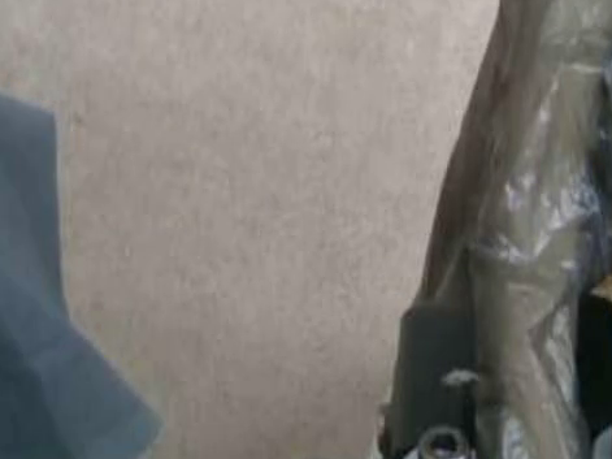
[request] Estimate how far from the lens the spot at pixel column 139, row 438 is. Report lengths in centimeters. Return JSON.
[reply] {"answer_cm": 22.4}
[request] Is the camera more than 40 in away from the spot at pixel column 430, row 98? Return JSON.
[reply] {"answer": false}
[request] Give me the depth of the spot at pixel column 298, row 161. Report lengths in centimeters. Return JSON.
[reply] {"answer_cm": 50.2}
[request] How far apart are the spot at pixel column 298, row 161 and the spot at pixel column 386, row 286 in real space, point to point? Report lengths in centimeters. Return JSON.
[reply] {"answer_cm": 10.4}
